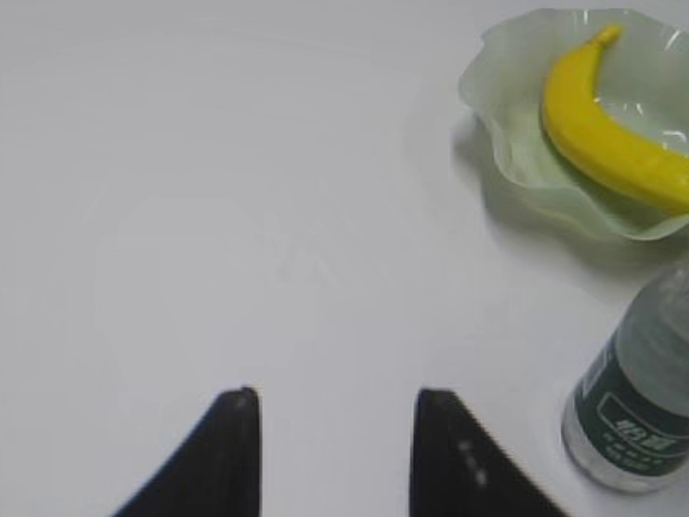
Distance, the spot at (373,58) to the spot at (48,378)? I need it in mm. Answer in JSON.
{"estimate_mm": 336}
Distance, the spot at (173,299) to the spot at (68,429)? I need it in mm. Answer in JSON.
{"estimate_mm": 88}
How far does the camera sit from the spot at (579,202)? I need it in mm. Answer in JSON.
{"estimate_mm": 461}
the spot at (373,58) further from lens than the spot at (48,378)
Answer in JSON.
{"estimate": true}
How far is the spot at (579,202) located from the spot at (507,509)? I need it in mm. Answer in JSON.
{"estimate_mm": 397}
Estimate the distance from the camera to the spot at (173,299). I need it in mm. Answer in JSON.
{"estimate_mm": 436}
Would the spot at (507,509) be more than 60 millimeters from the camera in this shot? Answer in JSON.
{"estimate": true}
